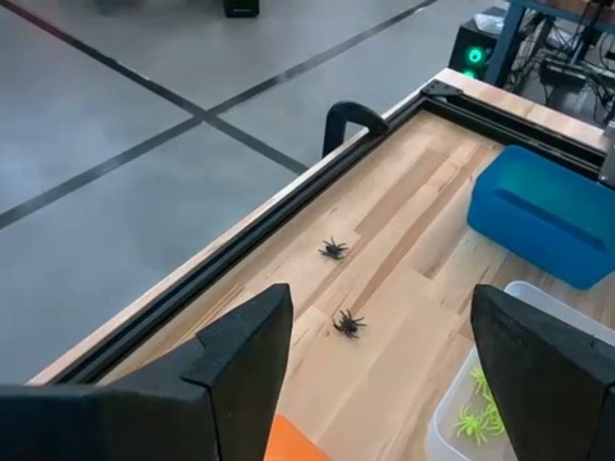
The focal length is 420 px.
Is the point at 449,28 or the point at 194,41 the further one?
the point at 449,28

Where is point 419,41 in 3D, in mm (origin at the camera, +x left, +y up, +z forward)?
(-858, 1443, 3098)

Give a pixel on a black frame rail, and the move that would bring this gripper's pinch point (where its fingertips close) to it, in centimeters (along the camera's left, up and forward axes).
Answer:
(256, 224), offset (7.9, 2.7, 38.8)

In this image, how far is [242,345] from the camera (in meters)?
0.071

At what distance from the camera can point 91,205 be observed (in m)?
1.730

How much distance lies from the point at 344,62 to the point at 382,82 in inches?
13.56

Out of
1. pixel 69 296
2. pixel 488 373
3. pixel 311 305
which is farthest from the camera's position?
pixel 69 296

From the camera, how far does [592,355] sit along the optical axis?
0.207 ft

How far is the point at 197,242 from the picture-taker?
1614mm

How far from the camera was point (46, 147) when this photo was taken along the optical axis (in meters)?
1.976

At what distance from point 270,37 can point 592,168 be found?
2777 millimetres

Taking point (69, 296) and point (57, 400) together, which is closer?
point (57, 400)

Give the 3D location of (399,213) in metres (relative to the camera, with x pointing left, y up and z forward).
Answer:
(-0.121, 0.023, 0.536)

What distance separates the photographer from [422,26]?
3.317 metres

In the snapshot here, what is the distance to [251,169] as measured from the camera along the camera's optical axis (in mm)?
1942

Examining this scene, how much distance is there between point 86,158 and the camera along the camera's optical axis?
193.9cm

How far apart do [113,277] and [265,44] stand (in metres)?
2.065

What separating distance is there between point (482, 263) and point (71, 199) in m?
1.716
